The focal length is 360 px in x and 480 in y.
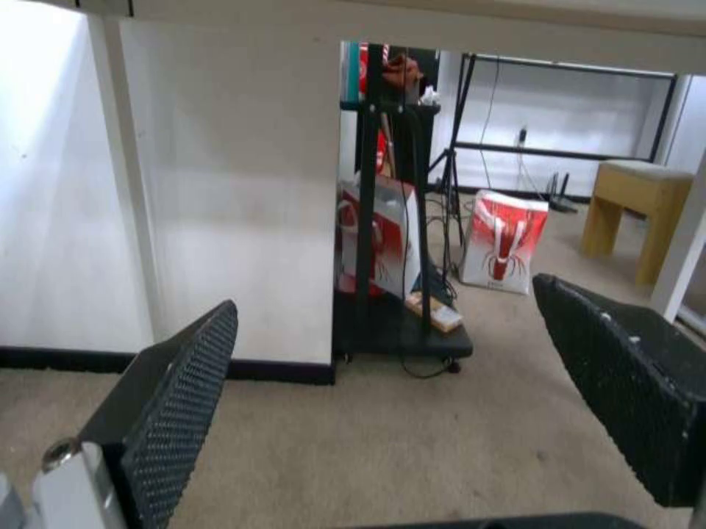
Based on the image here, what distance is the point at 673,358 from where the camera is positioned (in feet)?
0.236

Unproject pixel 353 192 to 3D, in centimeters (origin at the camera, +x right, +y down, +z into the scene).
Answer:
(-0.8, -18.0, 110.3)

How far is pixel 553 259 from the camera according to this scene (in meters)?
1.953

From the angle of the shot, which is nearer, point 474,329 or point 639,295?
point 474,329

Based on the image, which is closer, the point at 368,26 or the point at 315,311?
the point at 368,26

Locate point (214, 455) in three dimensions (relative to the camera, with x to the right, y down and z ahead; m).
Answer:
(-0.318, 0.313, 0.793)

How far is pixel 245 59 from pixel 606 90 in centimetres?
312.7

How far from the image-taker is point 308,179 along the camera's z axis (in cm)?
83.5

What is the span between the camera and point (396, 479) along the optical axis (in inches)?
30.71

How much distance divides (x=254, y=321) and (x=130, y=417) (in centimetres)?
90.3

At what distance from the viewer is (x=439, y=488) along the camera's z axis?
772 mm

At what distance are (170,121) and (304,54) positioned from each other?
12.62 inches

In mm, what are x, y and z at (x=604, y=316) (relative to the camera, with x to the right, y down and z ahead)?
(60, 8, 86)

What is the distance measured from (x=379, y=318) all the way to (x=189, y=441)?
3.500ft

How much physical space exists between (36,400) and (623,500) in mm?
1397

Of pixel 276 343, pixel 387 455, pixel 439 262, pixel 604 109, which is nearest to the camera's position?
pixel 387 455

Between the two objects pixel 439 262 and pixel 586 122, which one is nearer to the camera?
pixel 439 262

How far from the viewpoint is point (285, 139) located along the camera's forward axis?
0.808 meters

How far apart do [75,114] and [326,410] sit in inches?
30.66

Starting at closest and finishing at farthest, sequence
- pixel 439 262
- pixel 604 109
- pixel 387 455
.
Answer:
pixel 387 455 < pixel 439 262 < pixel 604 109

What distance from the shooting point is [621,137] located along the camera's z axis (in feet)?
9.651

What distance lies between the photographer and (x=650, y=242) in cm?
170.2

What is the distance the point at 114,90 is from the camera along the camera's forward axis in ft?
2.243
